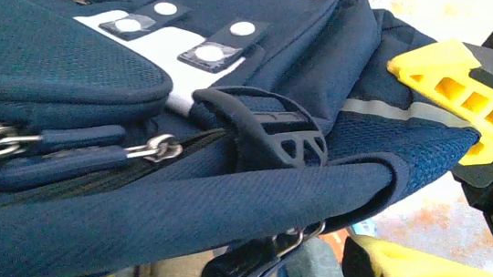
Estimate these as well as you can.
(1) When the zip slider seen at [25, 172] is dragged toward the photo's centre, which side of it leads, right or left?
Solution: right
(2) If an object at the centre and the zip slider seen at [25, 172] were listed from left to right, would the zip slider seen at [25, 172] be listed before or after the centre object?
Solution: before
